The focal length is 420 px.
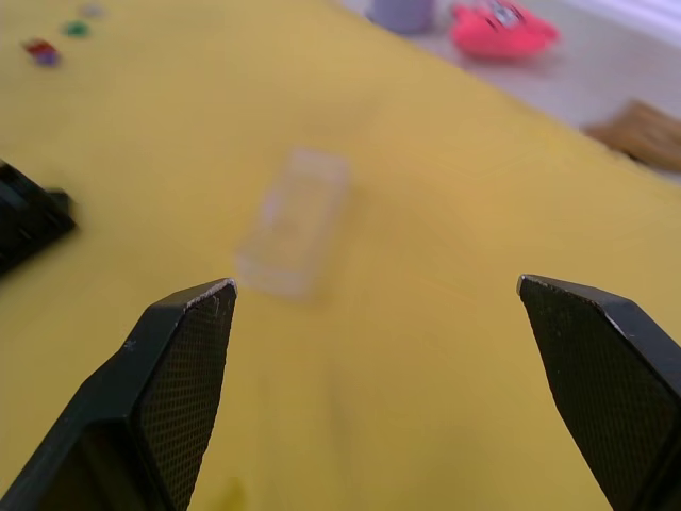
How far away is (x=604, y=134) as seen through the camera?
33.7 cm

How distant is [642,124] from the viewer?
34.6 centimetres

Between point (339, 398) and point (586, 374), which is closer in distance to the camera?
point (586, 374)

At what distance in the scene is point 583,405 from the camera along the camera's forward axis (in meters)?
0.078

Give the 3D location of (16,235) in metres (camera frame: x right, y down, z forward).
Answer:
(-0.170, -0.009, 0.212)

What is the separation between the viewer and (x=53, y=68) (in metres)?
0.330

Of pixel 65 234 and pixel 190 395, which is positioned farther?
pixel 65 234

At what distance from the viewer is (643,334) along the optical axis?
67 mm

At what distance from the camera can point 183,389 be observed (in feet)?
0.229

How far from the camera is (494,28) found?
404 mm

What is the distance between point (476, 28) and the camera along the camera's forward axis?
40.4 cm

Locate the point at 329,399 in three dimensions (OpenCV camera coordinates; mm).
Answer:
(-7, 64, 185)

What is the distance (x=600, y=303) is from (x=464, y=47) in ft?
1.341

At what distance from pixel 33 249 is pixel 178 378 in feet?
0.673

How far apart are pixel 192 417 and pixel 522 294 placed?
0.264 ft

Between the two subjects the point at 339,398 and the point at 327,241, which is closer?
the point at 339,398
